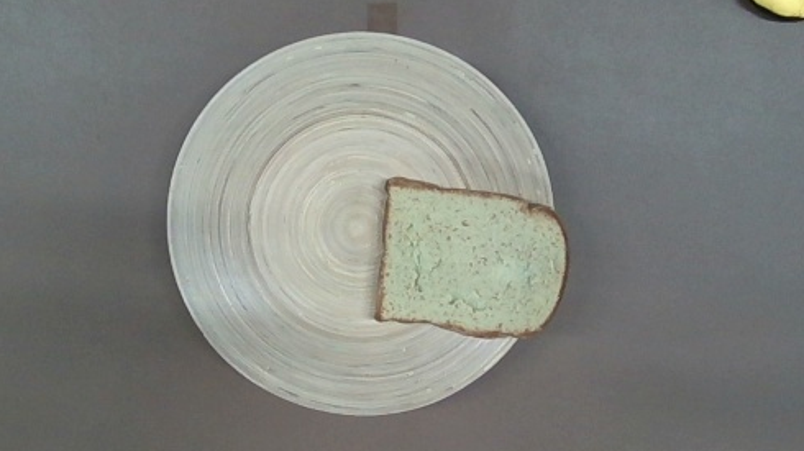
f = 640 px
If I push the plate near x=278, y=238 from its left side, will it move toward the centre or away from the centre of the photo?
toward the centre
If you swept your gaze across the photo from one side edge to the other, which edge, left or right, should you start from to reach the plate near x=278, y=238 as early as possible?
left
